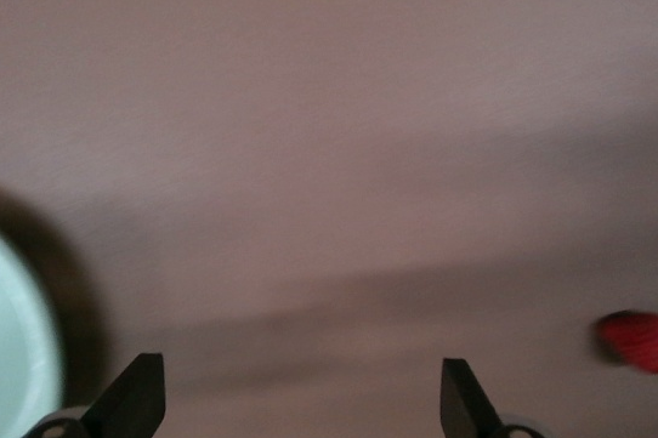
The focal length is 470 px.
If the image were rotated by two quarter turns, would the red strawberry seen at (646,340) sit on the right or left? left
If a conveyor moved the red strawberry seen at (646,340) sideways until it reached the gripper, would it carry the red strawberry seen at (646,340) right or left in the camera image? left
